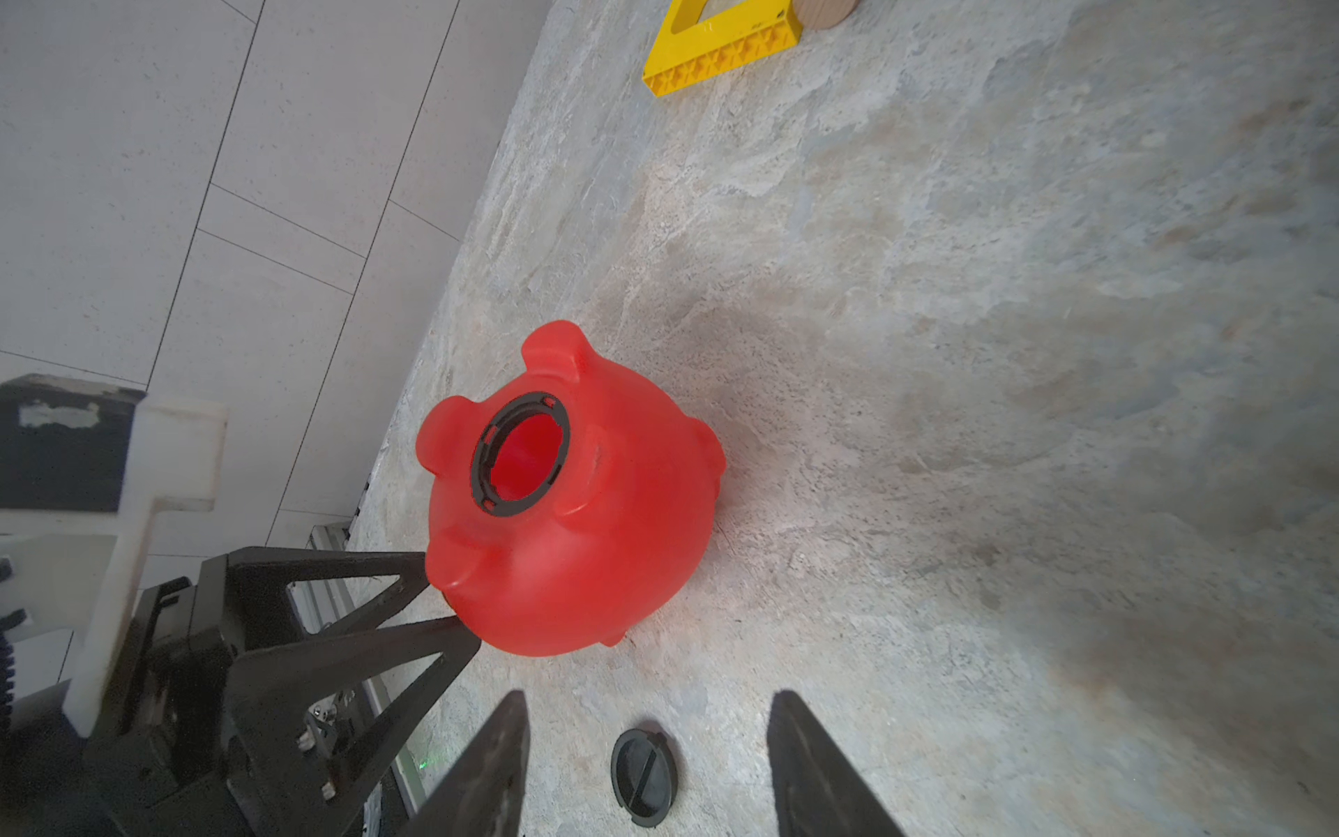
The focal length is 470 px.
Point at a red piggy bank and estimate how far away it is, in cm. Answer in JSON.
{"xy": [579, 472], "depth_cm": 12.9}
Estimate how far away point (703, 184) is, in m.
0.269
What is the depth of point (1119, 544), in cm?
13.7
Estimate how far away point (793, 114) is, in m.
0.238
